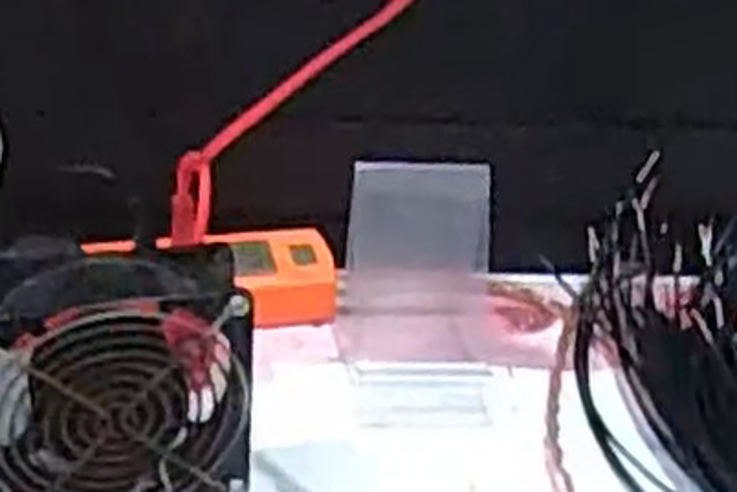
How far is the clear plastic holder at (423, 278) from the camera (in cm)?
70.7
